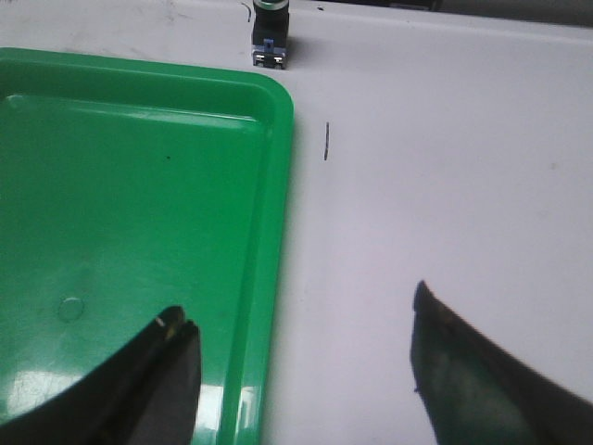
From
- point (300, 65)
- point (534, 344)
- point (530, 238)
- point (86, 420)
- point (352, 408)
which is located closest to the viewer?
point (86, 420)

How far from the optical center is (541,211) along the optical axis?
0.359m

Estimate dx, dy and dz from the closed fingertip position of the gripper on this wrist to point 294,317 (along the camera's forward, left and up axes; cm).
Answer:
(19.1, 0.3, -3.9)

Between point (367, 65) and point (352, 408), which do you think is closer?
point (352, 408)

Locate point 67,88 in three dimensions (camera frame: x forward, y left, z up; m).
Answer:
(0.369, 0.182, 0.099)

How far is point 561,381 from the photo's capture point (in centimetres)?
30.0

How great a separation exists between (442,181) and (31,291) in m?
0.309

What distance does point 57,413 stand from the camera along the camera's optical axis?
69 mm

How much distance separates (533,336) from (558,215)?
0.339ft

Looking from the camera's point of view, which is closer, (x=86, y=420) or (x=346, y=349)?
(x=86, y=420)

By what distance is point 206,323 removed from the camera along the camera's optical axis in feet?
0.993

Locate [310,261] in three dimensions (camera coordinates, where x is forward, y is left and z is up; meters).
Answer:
(0.327, -0.012, -0.036)

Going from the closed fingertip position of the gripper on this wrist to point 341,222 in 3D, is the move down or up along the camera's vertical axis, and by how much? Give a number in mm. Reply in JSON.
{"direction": "up", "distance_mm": 23}

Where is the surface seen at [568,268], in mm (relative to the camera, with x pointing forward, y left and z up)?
(337, -201, -41)

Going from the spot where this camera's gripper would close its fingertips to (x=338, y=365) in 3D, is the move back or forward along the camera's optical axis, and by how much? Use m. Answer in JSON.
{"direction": "forward", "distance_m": 0.179}

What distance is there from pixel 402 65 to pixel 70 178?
0.981ft

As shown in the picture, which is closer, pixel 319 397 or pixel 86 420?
pixel 86 420

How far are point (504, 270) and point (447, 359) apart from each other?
0.894ft

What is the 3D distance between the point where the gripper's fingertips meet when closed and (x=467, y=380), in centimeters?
4.4

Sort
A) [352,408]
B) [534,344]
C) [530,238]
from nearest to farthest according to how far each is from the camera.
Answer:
[352,408] < [534,344] < [530,238]

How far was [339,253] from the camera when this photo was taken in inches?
13.07

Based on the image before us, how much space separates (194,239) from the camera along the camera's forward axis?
0.328 meters

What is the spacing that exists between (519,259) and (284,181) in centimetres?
18.2

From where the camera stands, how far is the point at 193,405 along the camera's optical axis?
0.110m

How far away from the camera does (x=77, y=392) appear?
0.247ft

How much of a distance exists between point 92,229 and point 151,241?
43 mm

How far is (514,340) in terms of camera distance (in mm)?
311
